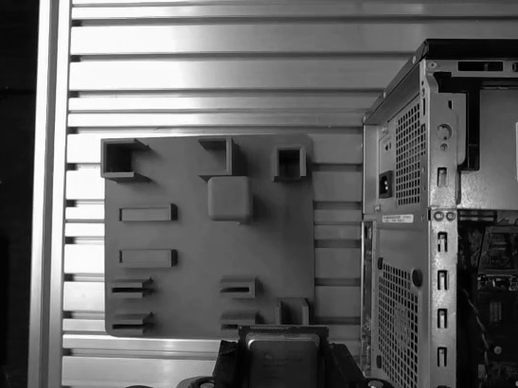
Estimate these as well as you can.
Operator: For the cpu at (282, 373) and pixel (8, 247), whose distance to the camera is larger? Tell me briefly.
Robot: Pixel (8, 247), I'd say.
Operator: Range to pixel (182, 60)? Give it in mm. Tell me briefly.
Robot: About 411 millimetres from the camera.
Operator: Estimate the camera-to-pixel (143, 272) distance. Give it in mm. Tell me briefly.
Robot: Depth: 386 millimetres.
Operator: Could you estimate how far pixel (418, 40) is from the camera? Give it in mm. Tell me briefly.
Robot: Roughly 400 millimetres.
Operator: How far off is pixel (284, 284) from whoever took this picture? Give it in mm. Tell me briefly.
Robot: 380 millimetres.
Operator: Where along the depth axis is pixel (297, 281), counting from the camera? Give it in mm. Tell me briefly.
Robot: Looks like 380 millimetres.
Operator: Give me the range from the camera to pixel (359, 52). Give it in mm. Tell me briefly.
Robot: Depth: 402 millimetres.
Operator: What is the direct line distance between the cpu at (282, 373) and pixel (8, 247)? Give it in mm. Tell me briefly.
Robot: Straight line: 1423 millimetres.
